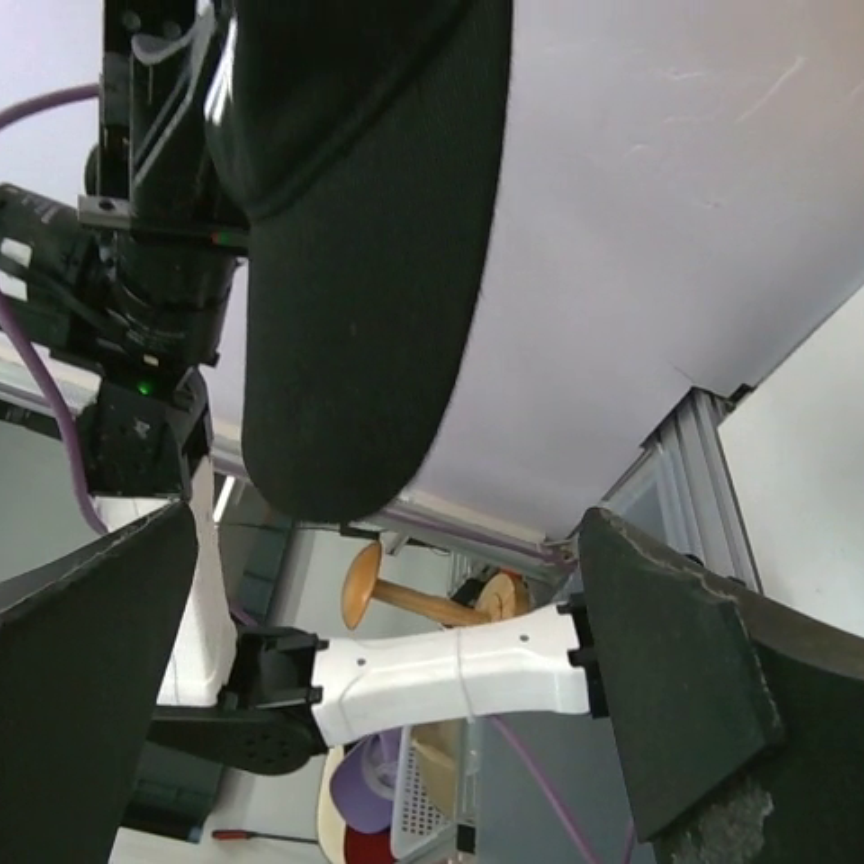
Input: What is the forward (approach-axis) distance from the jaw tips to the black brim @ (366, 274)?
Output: approximately 0.4 in
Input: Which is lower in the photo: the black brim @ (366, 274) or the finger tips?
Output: the finger tips
